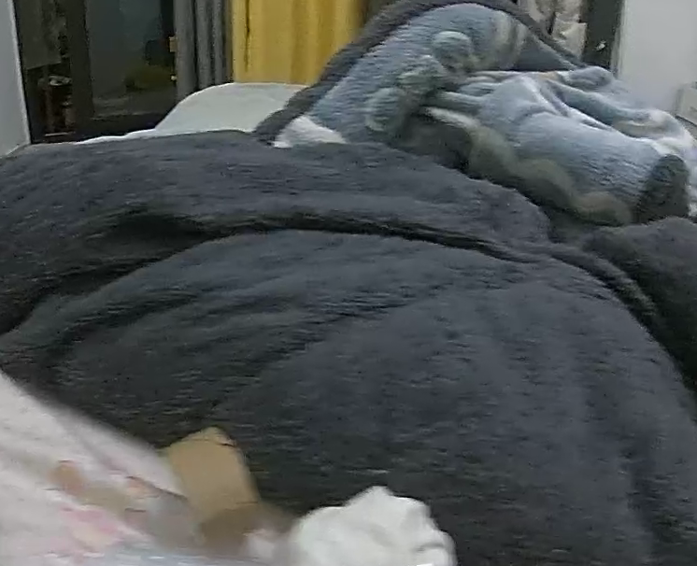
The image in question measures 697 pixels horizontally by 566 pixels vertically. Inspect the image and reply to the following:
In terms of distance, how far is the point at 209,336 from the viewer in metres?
0.242

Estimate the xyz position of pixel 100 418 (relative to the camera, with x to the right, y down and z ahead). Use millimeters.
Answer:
(-121, 65, 258)

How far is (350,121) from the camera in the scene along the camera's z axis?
1.668 ft

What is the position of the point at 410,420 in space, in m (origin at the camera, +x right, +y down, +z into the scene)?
(0.024, 0.050, 0.210)

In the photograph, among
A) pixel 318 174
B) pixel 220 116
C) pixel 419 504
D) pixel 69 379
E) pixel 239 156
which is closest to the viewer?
pixel 419 504

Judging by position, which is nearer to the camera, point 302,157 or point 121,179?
point 121,179

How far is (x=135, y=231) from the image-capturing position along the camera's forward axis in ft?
0.904

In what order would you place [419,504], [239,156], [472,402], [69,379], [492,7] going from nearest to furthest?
1. [419,504]
2. [472,402]
3. [69,379]
4. [239,156]
5. [492,7]

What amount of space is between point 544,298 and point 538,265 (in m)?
0.044

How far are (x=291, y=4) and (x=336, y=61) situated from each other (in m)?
1.404

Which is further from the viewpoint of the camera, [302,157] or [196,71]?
[196,71]

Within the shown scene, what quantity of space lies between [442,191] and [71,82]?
7.105 ft

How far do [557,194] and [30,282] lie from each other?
15.96 inches

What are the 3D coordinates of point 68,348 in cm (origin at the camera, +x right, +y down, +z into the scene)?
(-13.5, 2.9, 25.6)

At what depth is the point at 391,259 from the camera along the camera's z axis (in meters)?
0.284

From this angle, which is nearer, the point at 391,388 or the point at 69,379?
the point at 391,388

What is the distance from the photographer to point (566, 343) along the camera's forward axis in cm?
24.5

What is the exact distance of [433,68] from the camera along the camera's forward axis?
0.500 m

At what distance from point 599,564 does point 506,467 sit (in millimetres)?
50

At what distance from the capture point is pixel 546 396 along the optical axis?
0.723ft

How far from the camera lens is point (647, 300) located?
0.969 ft

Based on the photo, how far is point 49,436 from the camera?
230 millimetres

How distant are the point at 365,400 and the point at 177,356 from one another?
85mm
